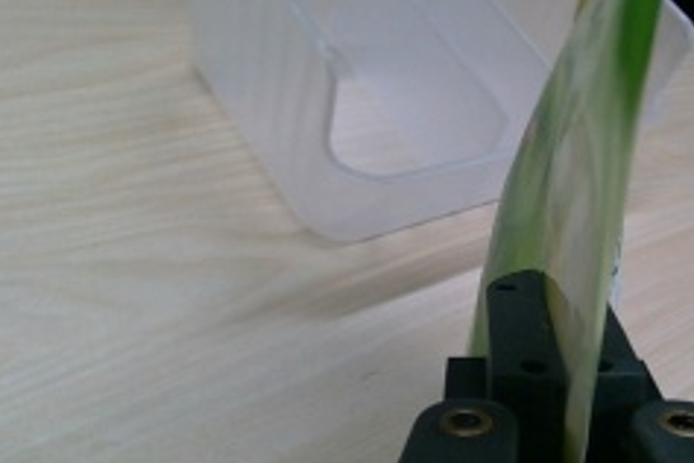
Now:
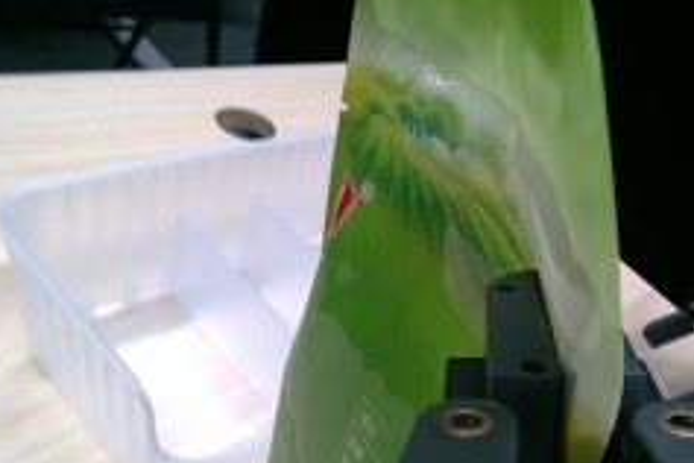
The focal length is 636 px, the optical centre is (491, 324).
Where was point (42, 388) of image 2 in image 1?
[201, 101]
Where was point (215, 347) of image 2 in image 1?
[374, 110]
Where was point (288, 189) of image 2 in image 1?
out of view
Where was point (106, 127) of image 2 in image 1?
out of view
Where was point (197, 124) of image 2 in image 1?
out of view
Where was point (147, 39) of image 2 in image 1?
out of view
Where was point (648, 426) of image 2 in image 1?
on the gripper
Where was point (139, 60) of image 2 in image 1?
out of view
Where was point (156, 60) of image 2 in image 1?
out of view
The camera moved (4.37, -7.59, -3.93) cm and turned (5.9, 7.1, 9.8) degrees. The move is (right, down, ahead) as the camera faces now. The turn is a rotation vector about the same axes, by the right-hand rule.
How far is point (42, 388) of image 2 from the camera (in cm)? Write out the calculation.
In image 1: (201, 101)
Lens distortion: small
With the camera's turn undone = (201, 101) rotated by (-5.9, -7.1, -9.8) degrees = (79, 220)
Shift in y = 220 - 388 = -168 px
Pixels from centre = 220 - 324 = -104 px
Depth = (focal length × move down - pixels from centre × move ahead) / shift = (636 × (-7.59) - (-104) × (-3.93)) / (-168) = (-4827.24 - 408.72) / (-168) = -5235.96 / (-168) = 31.2 cm
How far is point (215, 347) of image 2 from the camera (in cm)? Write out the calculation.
In image 1: (374, 110)
Lens distortion: small
With the camera's turn undone = (374, 110) rotated by (-5.9, -7.1, -9.8) degrees = (265, 204)
Shift in y = 204 - 347 = -143 px
Pixels from centre = 204 - 324 = -120 px
Depth = (focal length × move down - pixels from centre × move ahead) / shift = (636 × (-7.59) - (-120) × (-3.93)) / (-143) = (-4827.24 - 471.6) / (-143) = -5298.84 / (-143) = 37.1 cm
